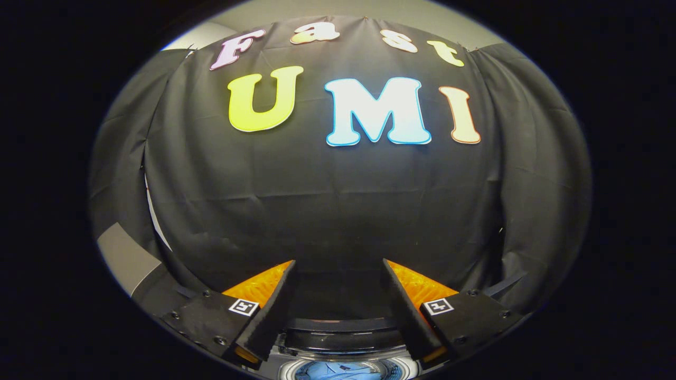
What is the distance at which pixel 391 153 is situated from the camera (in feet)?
1.760

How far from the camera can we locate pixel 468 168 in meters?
0.528

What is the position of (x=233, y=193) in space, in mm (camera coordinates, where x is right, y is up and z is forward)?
(-419, 17, 573)

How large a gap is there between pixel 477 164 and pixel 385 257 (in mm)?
570

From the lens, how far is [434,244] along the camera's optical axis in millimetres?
615

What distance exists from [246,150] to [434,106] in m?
0.715

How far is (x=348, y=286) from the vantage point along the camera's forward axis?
683 mm

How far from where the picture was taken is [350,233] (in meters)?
0.614

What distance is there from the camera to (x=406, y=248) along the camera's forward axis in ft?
2.043

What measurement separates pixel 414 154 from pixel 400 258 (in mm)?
464

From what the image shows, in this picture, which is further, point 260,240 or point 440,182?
point 260,240

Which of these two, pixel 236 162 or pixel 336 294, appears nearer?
pixel 236 162

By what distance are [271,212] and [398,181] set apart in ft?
1.558

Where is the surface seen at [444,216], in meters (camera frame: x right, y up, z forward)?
(0.395, -0.086, 0.582)

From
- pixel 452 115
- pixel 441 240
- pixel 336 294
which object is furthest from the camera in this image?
pixel 336 294

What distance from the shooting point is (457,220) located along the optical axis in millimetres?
585

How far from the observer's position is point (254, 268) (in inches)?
25.83
